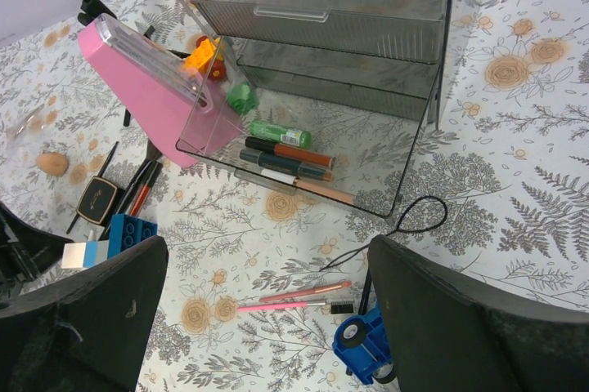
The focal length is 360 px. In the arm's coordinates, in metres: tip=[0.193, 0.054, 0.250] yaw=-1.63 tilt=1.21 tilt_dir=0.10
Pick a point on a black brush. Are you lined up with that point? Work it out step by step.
Black brush: pixel (341, 306)
Where the gripper would land if lowered vertically: (360, 282)
Gap right in the image ≈ -0.022 m
Gap up in the image ≈ -0.024 m
Image right, in the arm's axes = (cos(yaw), sin(yaw)) = (cos(-1.63), sin(-1.63)) = (-0.059, -0.998)
Image up, in the arm's axes = (-sin(yaw), cos(yaw)) = (0.998, -0.059)
Move = gap right × image right + gap up × image up = -0.022 × (-0.059, -0.998) + (-0.024) × (0.998, -0.059) = (-0.023, 0.023) m
Goal = tip + move = (0.193, 0.054) + (-0.023, 0.023) = (0.170, 0.077) m
Distance to move = √((-0.023)² + 0.023²) = 0.033 m
Lined up (within 0.02 m)? 0.033 ≥ 0.02, so no
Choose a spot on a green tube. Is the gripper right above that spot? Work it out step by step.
Green tube: pixel (264, 130)
Where the gripper would land if lowered vertically: (360, 282)
Gap right in the image ≈ -0.080 m
Gap up in the image ≈ 0.159 m
Image right, in the arm's axes = (cos(yaw), sin(yaw)) = (cos(-1.63), sin(-1.63)) = (-0.059, -0.998)
Image up, in the arm's axes = (-sin(yaw), cos(yaw)) = (0.998, -0.059)
Move = gap right × image right + gap up × image up = -0.080 × (-0.059, -0.998) + 0.159 × (0.998, -0.059) = (0.163, 0.070) m
Goal = tip + move = (0.193, 0.054) + (0.163, 0.070) = (0.356, 0.124) m
Distance to move = √(0.163² + 0.070²) = 0.177 m
Lined up (within 0.02 m)? 0.177 ≥ 0.02, so no
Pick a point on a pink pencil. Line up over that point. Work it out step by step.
Pink pencil: pixel (284, 305)
Where the gripper would land if lowered vertically: (360, 282)
Gap right in the image ≈ -0.084 m
Gap up in the image ≈ -0.023 m
Image right, in the arm's axes = (cos(yaw), sin(yaw)) = (cos(-1.63), sin(-1.63)) = (-0.059, -0.998)
Image up, in the arm's axes = (-sin(yaw), cos(yaw)) = (0.998, -0.059)
Move = gap right × image right + gap up × image up = -0.084 × (-0.059, -0.998) + (-0.023) × (0.998, -0.059) = (-0.018, 0.085) m
Goal = tip + move = (0.193, 0.054) + (-0.018, 0.085) = (0.175, 0.139) m
Distance to move = √((-0.018)² + 0.085²) = 0.087 m
Lined up before the move (within 0.02 m)? 0.087 ≥ 0.02, so no
